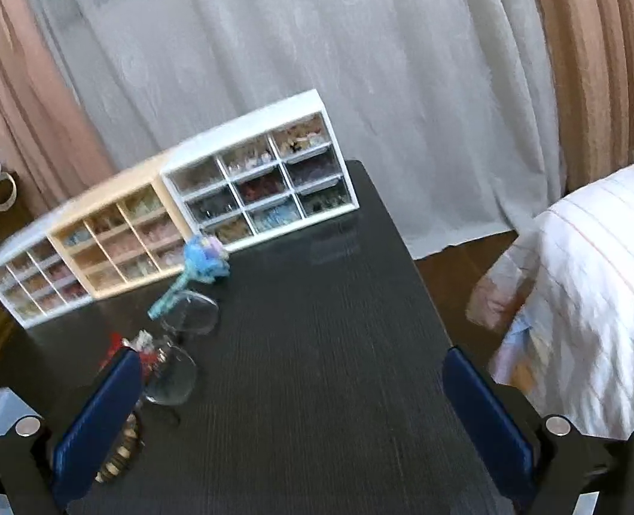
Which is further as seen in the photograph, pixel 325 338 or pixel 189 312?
pixel 189 312

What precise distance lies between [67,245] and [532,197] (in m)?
1.104

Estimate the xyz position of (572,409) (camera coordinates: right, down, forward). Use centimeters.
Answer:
(22.1, 13.1, 24.1)

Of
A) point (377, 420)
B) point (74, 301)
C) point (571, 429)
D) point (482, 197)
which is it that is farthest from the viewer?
point (482, 197)

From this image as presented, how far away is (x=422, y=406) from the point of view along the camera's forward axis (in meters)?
0.196

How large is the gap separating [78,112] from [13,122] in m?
0.176

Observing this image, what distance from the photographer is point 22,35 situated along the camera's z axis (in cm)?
54.2

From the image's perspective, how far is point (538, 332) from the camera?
32.2 cm

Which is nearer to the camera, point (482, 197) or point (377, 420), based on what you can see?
point (377, 420)

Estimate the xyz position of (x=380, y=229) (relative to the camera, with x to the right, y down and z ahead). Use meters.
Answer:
(0.061, -0.027, 0.349)

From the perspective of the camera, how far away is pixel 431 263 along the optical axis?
1053mm

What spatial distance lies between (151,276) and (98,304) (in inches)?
3.60

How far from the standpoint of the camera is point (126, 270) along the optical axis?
16.35 inches

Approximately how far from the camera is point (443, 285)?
0.971 metres

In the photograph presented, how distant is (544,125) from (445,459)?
94.0 cm

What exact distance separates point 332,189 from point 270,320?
0.157m

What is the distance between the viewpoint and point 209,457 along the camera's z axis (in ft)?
0.680

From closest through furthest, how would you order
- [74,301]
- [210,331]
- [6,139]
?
[210,331]
[74,301]
[6,139]

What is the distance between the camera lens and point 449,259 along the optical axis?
40.80 inches

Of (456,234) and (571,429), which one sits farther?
(456,234)

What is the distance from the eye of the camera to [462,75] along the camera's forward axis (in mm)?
791

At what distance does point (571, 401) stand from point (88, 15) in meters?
1.107

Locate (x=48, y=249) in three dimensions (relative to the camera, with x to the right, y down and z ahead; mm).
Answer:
(-350, -8, 390)
